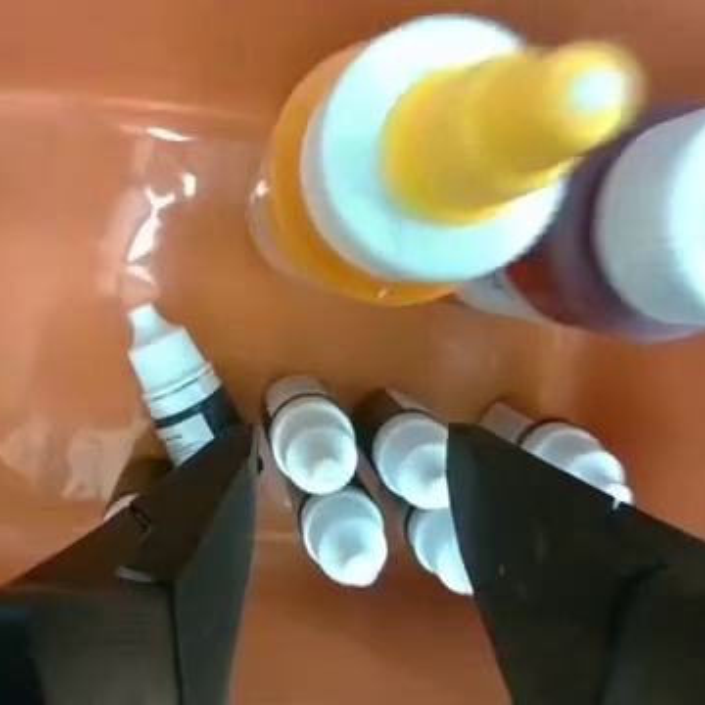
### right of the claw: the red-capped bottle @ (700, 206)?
Yes

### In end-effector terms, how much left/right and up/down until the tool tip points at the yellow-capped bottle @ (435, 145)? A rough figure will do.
0.00 m to the right and 0.05 m up

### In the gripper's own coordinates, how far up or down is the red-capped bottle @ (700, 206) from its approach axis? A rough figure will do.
0.05 m up

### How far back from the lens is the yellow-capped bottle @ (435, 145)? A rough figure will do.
0.06 m

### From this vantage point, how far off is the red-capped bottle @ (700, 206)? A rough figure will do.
0.07 m

